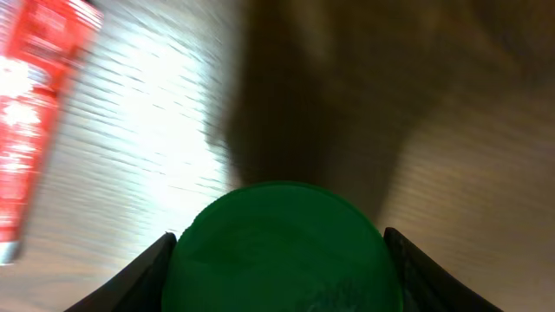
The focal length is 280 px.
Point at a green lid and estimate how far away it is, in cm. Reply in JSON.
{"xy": [280, 250], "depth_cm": 7.3}
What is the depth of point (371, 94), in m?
0.10
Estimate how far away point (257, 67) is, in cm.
9.2
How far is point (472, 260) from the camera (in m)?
0.17
